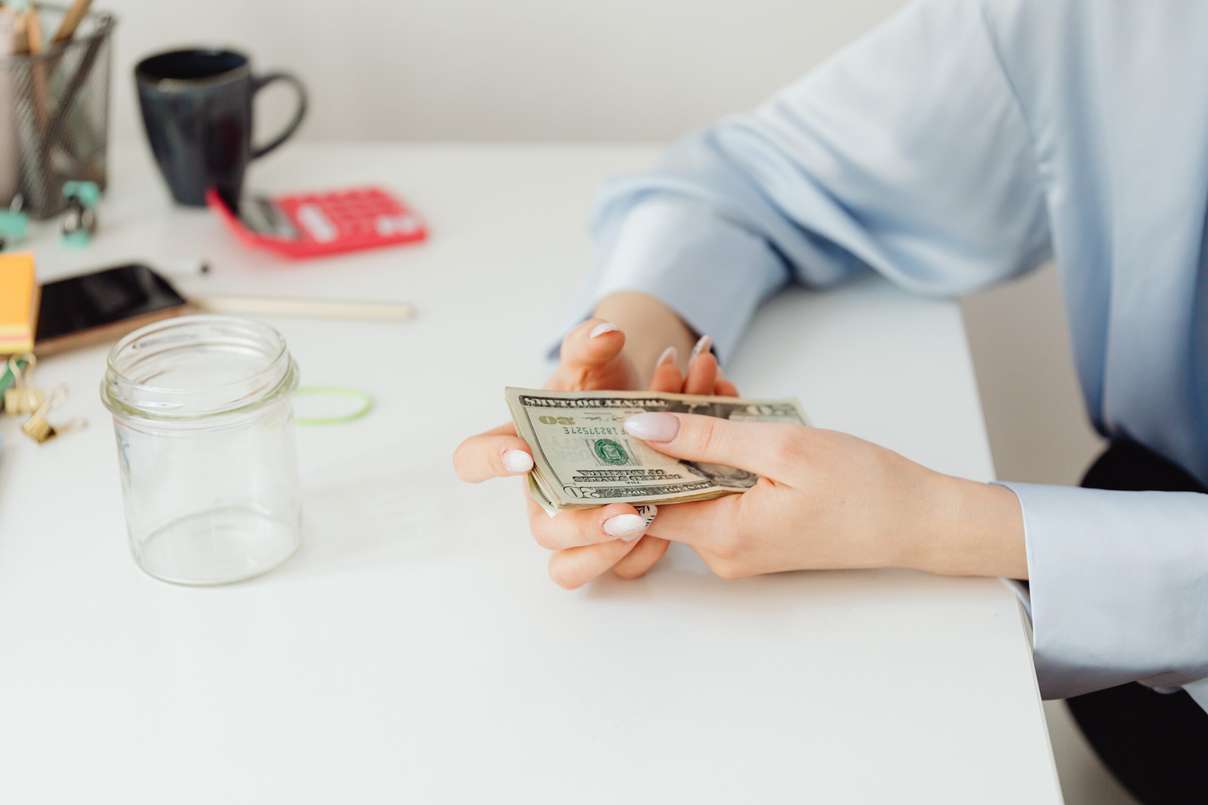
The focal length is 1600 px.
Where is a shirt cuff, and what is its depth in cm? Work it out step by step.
Position in the image: (687, 268)
Opposite edges: (600, 253), (782, 283)
Apparent size = sqrt((782 - 600)^2 + (283 - 253)^2) = 184 px
Physical size: about 10.4 cm
Distance = focal length * physical size / apparent size = 1600 * 10.4 / 184 = 90.4 cm
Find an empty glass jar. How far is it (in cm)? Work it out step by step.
Position in the image: (207, 447)
Opposite edges: (192, 316), (221, 582)
Apparent size = sqrt((221 - 192)^2 + (582 - 316)^2) = 268 px
Physical size: about 12.4 cm
Distance = focal length * physical size / apparent size = 1600 * 12.4 / 268 = 74.0 cm
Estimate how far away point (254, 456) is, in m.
0.74
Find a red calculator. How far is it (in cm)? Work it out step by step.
Position in the image: (322, 221)
Opposite edges: (205, 202), (423, 223)
Apparent size = sqrt((423 - 205)^2 + (223 - 202)^2) = 219 px
Physical size: about 14.1 cm
Distance = focal length * physical size / apparent size = 1600 * 14.1 / 219 = 103.0 cm
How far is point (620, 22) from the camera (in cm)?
127.7
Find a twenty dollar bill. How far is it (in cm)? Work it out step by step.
Position in the image: (621, 458)
Opposite edges: (532, 448), (807, 424)
Apparent size = sqrt((807 - 532)^2 + (448 - 424)^2) = 276 px
Physical size: about 12.5 cm
Distance = focal length * physical size / apparent size = 1600 * 12.5 / 276 = 72.5 cm
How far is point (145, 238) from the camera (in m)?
1.02
